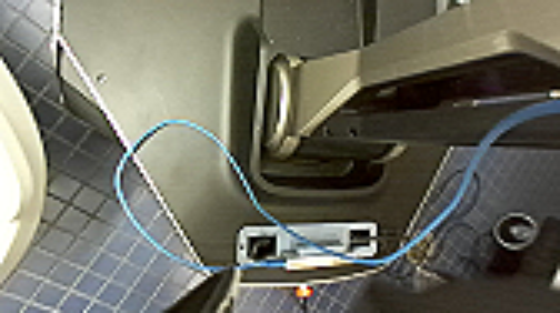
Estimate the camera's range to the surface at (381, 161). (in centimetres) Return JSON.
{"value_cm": 42.2}
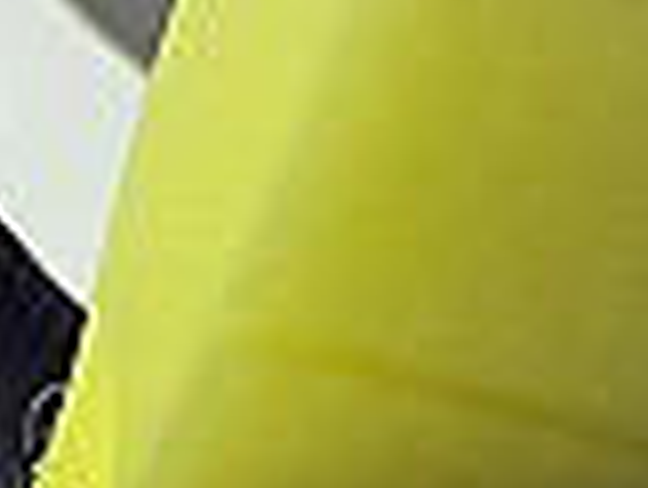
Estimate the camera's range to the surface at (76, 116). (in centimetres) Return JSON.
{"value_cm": 21.7}
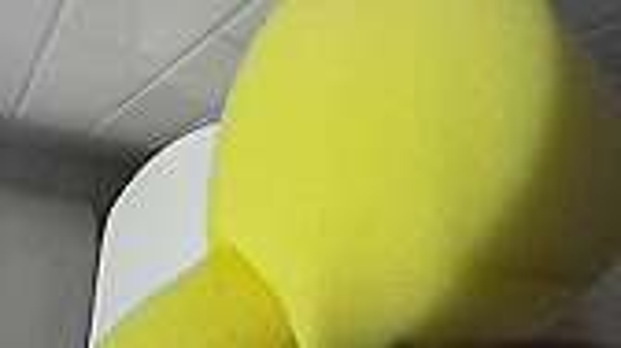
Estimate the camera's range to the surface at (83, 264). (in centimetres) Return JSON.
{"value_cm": 47.3}
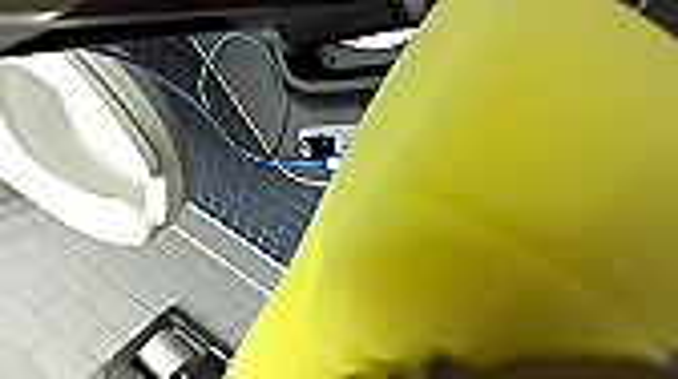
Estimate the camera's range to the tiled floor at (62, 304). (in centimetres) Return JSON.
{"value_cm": 88.3}
